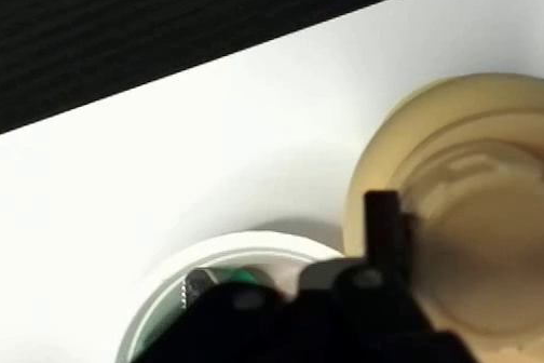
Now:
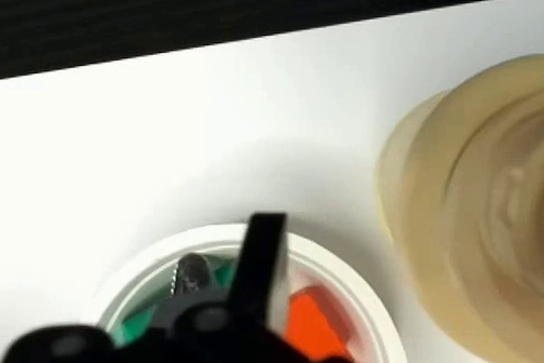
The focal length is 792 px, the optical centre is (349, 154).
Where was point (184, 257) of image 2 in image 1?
[190, 273]
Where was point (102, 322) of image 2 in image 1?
[123, 346]
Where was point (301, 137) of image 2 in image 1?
[288, 142]
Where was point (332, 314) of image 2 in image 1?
hidden
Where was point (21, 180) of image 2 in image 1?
[32, 226]
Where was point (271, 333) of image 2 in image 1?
on the gripper
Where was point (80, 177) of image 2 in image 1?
[86, 214]
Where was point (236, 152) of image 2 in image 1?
[229, 166]
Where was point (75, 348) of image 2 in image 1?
on the gripper
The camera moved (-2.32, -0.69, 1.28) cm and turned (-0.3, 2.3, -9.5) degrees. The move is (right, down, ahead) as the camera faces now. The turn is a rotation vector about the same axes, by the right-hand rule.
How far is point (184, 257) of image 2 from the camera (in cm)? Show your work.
In image 1: (190, 273)
Lens distortion: small
With the camera's turn undone = (190, 273) rotated by (0.3, -2.3, 9.5) degrees = (140, 239)
Shift in x = 140 - 184 = -44 px
Pixels from centre = 140 - 349 = -209 px
Depth = (focal length * move right - pixels from centre * move ahead) / shift = (792 * (-2.32) - (-209) * 1.28) / (-44) = (-1837.44 - (-267.52)) / (-44) = -1569.92 / (-44) = 35.7 cm
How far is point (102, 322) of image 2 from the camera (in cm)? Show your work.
In image 1: (123, 346)
Lens distortion: small
With the camera's turn undone = (123, 346) rotated by (0.3, -2.3, 9.5) degrees = (60, 301)
Shift in x = 60 - 102 = -42 px
Pixels from centre = 60 - 349 = -289 px
Depth = (focal length * move right - pixels from centre * move ahead) / shift = (792 * (-2.32) - (-289) * 1.28) / (-42) = (-1837.44 - (-369.92)) / (-42) = -1467.52 / (-42) = 34.9 cm
